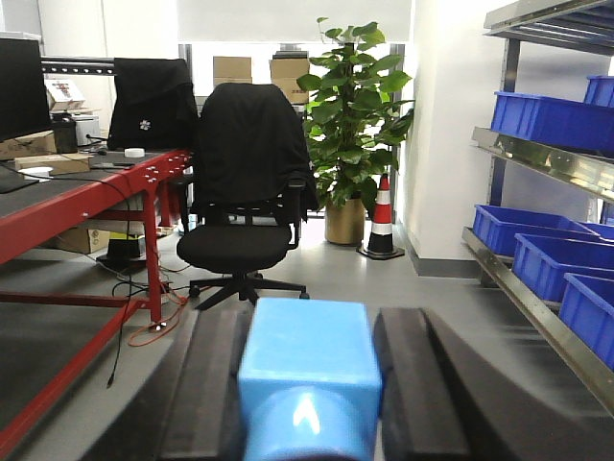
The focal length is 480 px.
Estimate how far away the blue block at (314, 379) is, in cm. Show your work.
Real size ~ 2.5 cm
Edge pixels: (238, 379), (381, 379)
Size in pixels = 381 - 238 = 143 px
Depth = focal length * real size / size in pixels = 480 * 2.5 / 143 = 8.4 cm
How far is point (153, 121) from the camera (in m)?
2.352
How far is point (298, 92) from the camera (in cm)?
312.6
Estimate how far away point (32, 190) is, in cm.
154.7
